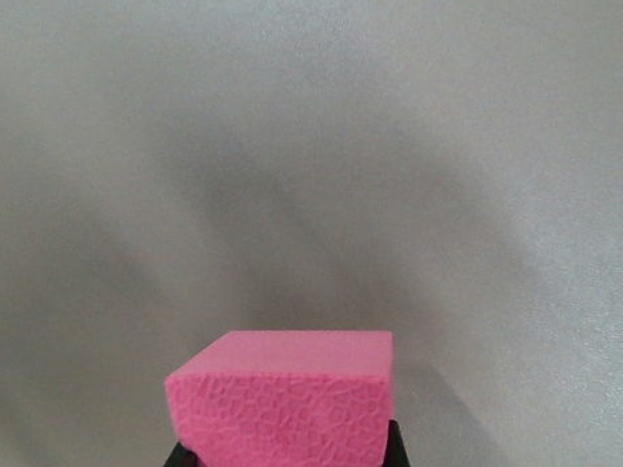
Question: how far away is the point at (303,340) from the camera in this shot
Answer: The point at (303,340) sits 16.8 centimetres from the camera.

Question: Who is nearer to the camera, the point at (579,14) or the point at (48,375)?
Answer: Of the point at (579,14) and the point at (48,375), the shallower in depth is the point at (579,14).

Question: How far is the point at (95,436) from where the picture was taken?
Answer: The distance between the camera and the point at (95,436) comes out to 26.1 centimetres.

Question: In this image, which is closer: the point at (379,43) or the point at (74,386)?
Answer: Looking at the point at (379,43) and the point at (74,386), the camera sits closer to the point at (379,43).

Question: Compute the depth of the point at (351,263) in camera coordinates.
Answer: The point at (351,263) is at a depth of 22.4 centimetres.

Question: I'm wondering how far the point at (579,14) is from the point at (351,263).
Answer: In the real scene, the point at (351,263) and the point at (579,14) are separated by 13.3 centimetres, point to point.

